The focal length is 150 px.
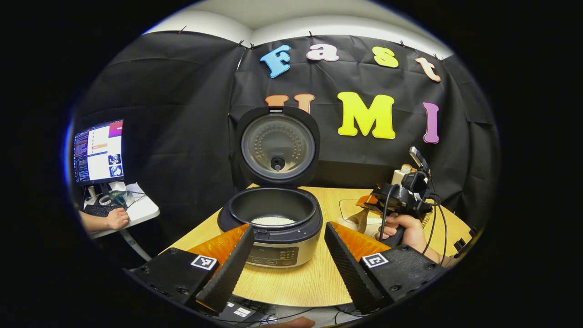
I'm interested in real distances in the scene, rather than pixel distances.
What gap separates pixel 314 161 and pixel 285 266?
0.909ft

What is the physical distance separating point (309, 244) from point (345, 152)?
0.640 m

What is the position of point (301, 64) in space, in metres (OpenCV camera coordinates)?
(0.070, -0.751, 0.722)

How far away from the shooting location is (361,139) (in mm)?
695

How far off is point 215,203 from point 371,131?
1.126m

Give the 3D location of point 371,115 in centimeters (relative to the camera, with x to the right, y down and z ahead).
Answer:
(43.2, -30.7, 64.1)

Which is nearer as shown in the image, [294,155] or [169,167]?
[294,155]

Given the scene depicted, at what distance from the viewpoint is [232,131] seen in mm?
902

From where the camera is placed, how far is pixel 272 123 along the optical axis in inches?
12.69

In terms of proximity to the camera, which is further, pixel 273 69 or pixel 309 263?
pixel 273 69

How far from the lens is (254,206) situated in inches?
13.73

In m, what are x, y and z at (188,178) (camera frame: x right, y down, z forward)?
(-0.641, 0.094, 0.744)

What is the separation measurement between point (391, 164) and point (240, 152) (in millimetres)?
749

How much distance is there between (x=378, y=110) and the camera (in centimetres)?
61.9

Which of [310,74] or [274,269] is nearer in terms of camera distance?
[274,269]

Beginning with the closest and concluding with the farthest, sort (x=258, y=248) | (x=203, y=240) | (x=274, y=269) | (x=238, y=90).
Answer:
(x=258, y=248) → (x=274, y=269) → (x=203, y=240) → (x=238, y=90)

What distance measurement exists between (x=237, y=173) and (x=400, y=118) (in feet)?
3.570

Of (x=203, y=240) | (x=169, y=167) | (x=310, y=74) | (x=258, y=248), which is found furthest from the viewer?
(x=310, y=74)

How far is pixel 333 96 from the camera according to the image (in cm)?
70.2

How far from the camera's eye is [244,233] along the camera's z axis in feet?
0.385

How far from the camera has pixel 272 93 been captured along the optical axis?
830mm

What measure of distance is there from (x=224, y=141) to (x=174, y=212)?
0.666 metres

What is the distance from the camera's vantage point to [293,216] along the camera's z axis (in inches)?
13.84
